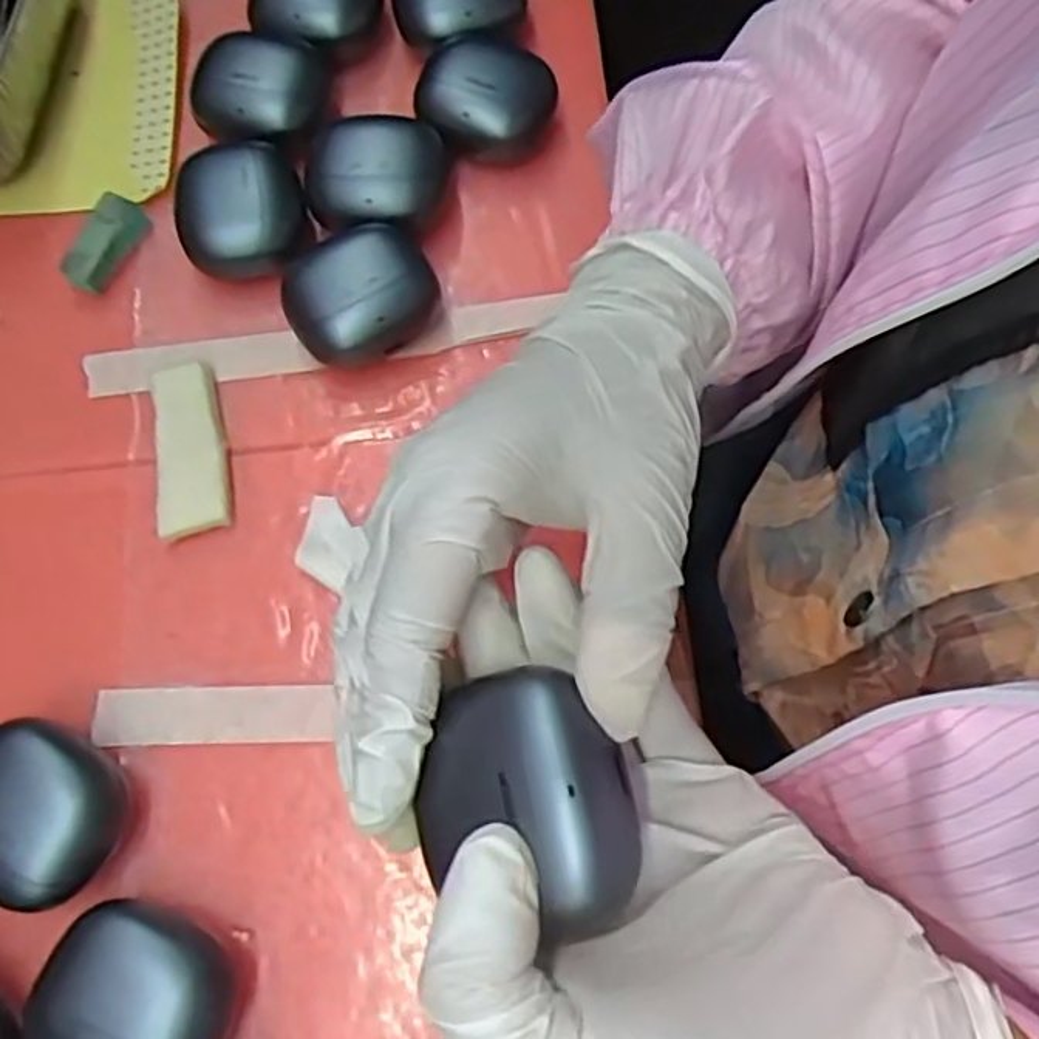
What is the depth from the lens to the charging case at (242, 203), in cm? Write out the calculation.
Edge pixels: (175, 224), (311, 224)
Real size across the view ≈ 5.5 cm
Apparent size = 311 - 175 = 136 px
Focal length ≈ 870 px
Depth = focal length * real size / apparent size = 870 * 5.5 / 136 = 35.2 cm
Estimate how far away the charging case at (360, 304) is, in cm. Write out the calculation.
Edge pixels: (292, 330), (429, 261)
Real size across the view ≈ 5.9 cm
Apparent size = sqrt((429 - 292)^2 + (330 - 261)^2) = 153 px
Depth = focal length * real size / apparent size = 870 * 5.9 / 153 = 33.5 cm
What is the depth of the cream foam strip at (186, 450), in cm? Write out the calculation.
Edge pixels: (187, 363), (195, 534)
Real size across the view ≈ 6.5 cm
Apparent size = sqrt((195 - 187)^2 + (534 - 363)^2) = 171 px
Depth = focal length * real size / apparent size = 870 * 6.5 / 171 = 33.1 cm
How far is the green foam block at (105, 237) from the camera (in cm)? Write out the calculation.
Edge pixels: (134, 203), (72, 286)
Real size across the view ≈ 4.2 cm
Apparent size = sqrt((134 - 72)^2 + (286 - 203)^2) = 104 px
Depth = focal length * real size / apparent size = 870 * 4.2 / 104 = 35.1 cm
